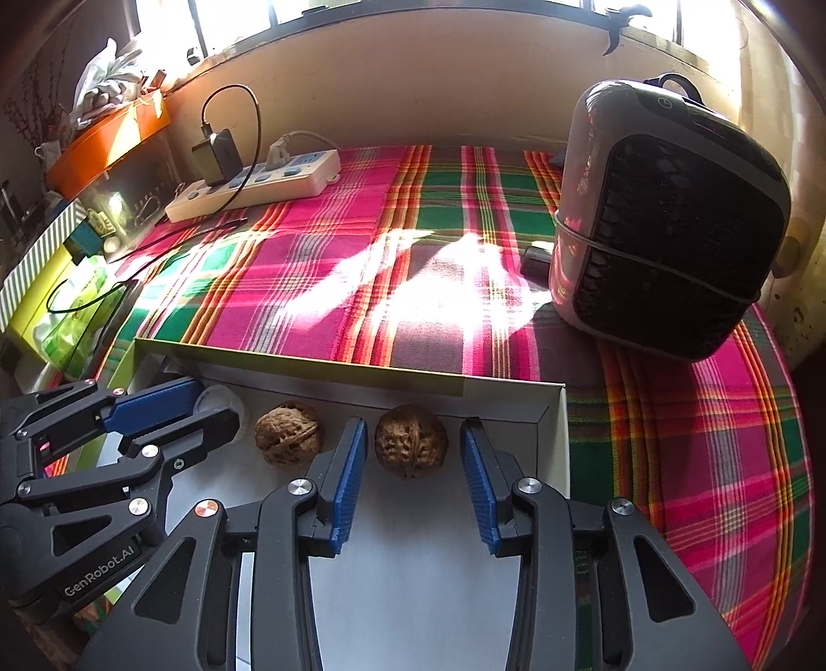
I'd like to know the width of the walnut near 411,438.
around 0.028m
How far would I have to move to get from the walnut near 411,438 to the small heater near 661,285 in a straight line?
around 0.123m
